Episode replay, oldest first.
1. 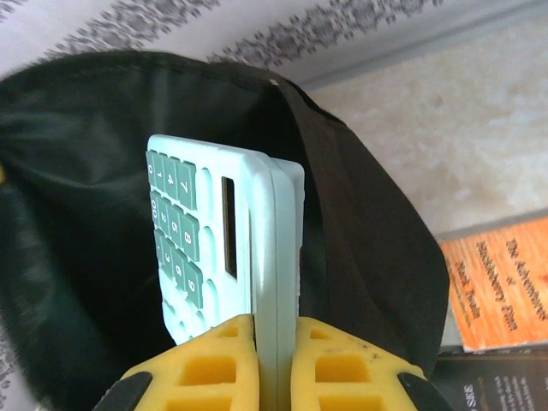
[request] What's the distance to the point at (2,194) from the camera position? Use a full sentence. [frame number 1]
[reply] The camera sees the point at (2,194) at a depth of 0.167 meters.
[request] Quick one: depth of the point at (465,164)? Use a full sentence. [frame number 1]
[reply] From the look of it, the point at (465,164) is 0.385 meters from the camera.
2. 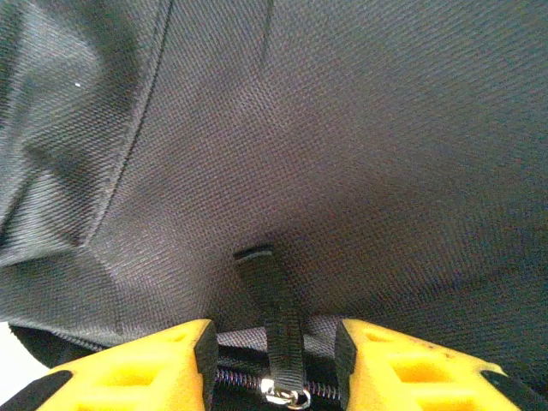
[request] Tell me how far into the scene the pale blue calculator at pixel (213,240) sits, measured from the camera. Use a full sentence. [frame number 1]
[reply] The range from the camera to the pale blue calculator at pixel (213,240) is 0.118 meters.
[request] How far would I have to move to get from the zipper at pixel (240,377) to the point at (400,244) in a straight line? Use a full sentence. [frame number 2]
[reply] The distance from the zipper at pixel (240,377) to the point at (400,244) is 0.060 meters.
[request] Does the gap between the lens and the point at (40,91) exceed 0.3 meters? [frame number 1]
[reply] No.
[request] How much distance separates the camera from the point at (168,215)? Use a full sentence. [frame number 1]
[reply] The z-distance from the camera to the point at (168,215) is 0.159 meters.
